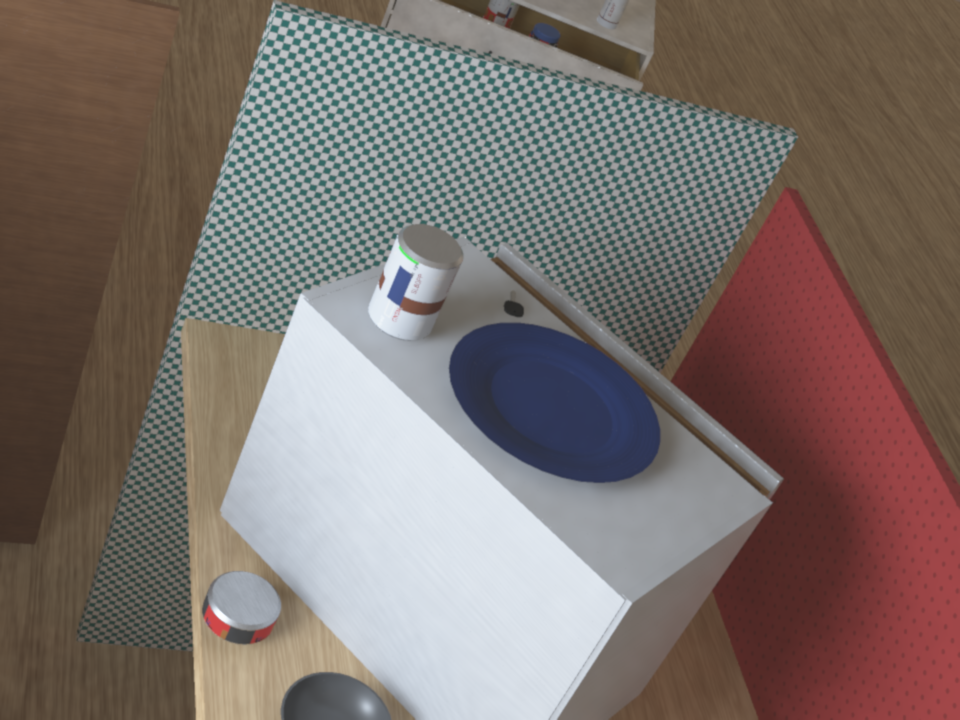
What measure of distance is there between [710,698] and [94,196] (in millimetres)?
1104

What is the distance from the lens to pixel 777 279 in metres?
2.126

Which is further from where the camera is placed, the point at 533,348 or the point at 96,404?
the point at 96,404

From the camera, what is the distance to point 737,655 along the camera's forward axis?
81.51 inches

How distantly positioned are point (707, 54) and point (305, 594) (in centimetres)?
389.7

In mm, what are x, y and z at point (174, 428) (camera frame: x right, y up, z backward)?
(-451, -101, -2231)

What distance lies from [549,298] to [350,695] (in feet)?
1.756

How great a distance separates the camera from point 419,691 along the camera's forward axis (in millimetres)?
1699

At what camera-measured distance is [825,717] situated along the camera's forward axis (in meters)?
1.865

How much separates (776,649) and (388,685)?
1.826ft

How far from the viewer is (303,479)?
5.651ft

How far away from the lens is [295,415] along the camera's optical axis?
169.9 cm

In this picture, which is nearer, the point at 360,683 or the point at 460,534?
the point at 460,534

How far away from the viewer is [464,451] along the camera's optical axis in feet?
5.068

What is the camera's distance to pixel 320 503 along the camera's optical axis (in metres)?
1.715

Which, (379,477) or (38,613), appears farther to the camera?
(38,613)

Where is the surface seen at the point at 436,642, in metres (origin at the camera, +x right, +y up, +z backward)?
(-0.048, -0.310, -1.656)
